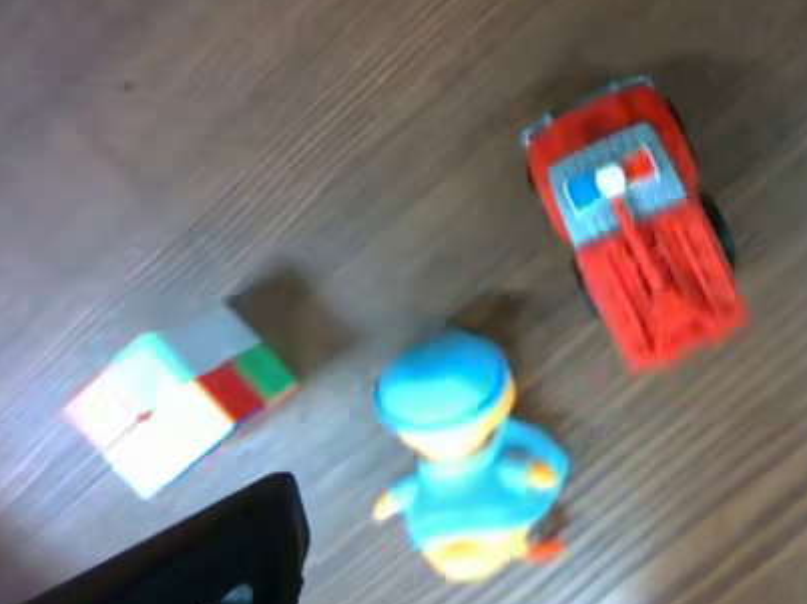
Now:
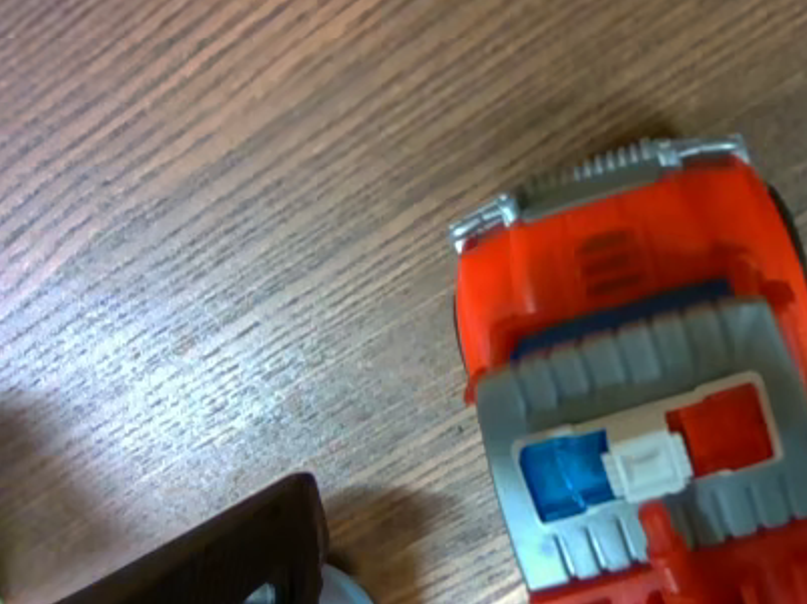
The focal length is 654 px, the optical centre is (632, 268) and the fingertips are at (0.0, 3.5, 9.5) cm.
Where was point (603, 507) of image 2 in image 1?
[598, 202]
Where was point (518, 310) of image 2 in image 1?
[557, 152]
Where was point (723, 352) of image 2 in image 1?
[633, 141]
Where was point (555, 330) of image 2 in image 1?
[572, 152]
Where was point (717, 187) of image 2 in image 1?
[635, 95]
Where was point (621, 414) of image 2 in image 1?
[599, 165]
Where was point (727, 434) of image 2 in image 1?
[637, 166]
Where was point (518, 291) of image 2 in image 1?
[556, 145]
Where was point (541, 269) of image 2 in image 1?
[564, 136]
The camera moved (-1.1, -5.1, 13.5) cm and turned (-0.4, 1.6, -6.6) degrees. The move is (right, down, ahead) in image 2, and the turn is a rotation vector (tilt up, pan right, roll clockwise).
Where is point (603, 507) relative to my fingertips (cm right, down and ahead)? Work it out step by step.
Same point in image 1: (598, 202)
Lens distortion: small
Without the rotation = (598, 202) rotated by (0.4, -1.6, 6.6) degrees = (588, 193)
Disparity in y = 193 - 507 = -314 px
Pixels from centre = 193 - 268 = -75 px
Depth = (focal length · move down - pixels from centre · move ahead) / disparity = (654 · (-5.1) - (-75) · 13.5) / (-314) = (-3335.4 - (-1012.5)) / (-314) = -2322.9 / (-314) = 7.4 cm
Right of the camera = (x - centre x) · depth / focal length = (603 - 632) · 7.4 / 654 = -0.3 cm
Down from the camera = (y - centre y) · depth / focal length = (507 - 268) · 7.4 / 654 = 2.7 cm
From the fingertips = (right, down, depth) - fingertips = (-0.3, 2.7, 7.4) - (0.0, 3.5, 9.5) = (-0.3, -0.8, -2.1) cm
Between the fingers? maybe
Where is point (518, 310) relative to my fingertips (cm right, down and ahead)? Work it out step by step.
Same point in image 1: (557, 152)
Lens distortion: small
Without the rotation = (557, 152) rotated by (0.4, -1.6, 6.6) degrees = (553, 138)
Disparity in y = 138 - 310 = -172 px
Pixels from centre = 138 - 268 = -130 px
Depth = (focal length · move down - pixels from centre · move ahead) / disparity = (654 · (-5.1) - (-130) · 13.5) / (-172) = (-3335.4 - (-1755)) / (-172) = -1580.4 / (-172) = 9.2 cm
Right of the camera = (x - centre x) · depth / focal length = (518 - 632) · 9.2 / 654 = -1.6 cm
Down from the camera = (y - centre y) · depth / focal length = (310 - 268) · 9.2 / 654 = 0.6 cm
From the fingertips = (right, down, depth) - fingertips = (-1.6, 0.6, 9.2) - (0.0, 3.5, 9.5) = (-1.6, -2.9, -0.3) cm
Between the fingers? no
